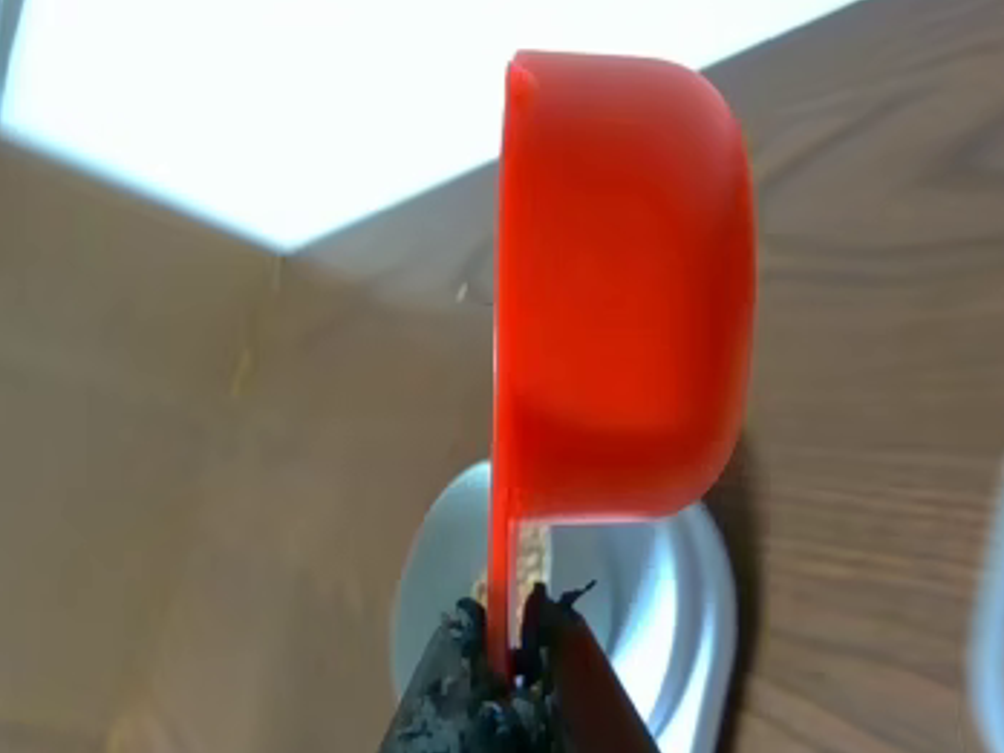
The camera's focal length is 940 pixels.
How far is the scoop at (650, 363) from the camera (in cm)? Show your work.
True span ≈ 2.6 cm
Opposite edges: (497, 359), (745, 366)
Span in the image = √((745 − 497)² + (366 − 359)²) = 248 px
Distance = focal length × true span / span in the image = 940 × 2.6 / 248 = 9.9 cm
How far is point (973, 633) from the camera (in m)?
0.298
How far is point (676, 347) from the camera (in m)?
0.092
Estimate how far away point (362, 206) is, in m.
0.916
